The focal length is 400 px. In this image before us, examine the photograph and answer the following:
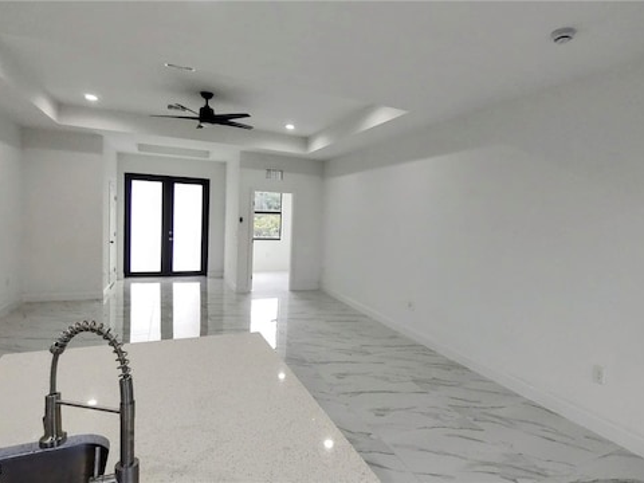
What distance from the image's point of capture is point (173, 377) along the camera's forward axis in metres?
1.54

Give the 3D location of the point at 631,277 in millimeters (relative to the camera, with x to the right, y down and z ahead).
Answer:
(2096, 241, 2579)

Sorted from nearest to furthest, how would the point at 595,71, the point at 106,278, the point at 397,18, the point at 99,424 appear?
the point at 99,424 < the point at 397,18 < the point at 595,71 < the point at 106,278

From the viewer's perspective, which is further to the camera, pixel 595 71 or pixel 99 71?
pixel 99 71

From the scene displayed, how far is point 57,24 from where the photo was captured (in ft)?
8.73

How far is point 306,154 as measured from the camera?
23.5 ft

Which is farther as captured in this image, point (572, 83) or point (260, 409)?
point (572, 83)

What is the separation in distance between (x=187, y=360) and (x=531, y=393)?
2.91m

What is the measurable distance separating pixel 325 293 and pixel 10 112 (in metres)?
5.21

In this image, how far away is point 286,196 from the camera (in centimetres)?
1056

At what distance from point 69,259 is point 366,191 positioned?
4.74 m

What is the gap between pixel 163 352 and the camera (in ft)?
6.00

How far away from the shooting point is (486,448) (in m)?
2.56

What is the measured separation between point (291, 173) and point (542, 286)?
5.23 m

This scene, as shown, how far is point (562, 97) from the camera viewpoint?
3.07m

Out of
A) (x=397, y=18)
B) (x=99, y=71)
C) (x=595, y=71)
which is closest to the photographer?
(x=397, y=18)

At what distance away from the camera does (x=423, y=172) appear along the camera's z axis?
4865 millimetres

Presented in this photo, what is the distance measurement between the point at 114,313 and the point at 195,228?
11.9 feet

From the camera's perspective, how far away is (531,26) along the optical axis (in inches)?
88.5

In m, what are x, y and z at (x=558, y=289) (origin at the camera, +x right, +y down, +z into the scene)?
(1.90, 0.38, 3.10)

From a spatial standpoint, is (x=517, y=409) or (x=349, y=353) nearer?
(x=517, y=409)

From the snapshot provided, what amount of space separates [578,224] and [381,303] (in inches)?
125

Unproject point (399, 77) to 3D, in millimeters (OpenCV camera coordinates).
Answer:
(627, -1322, 3206)
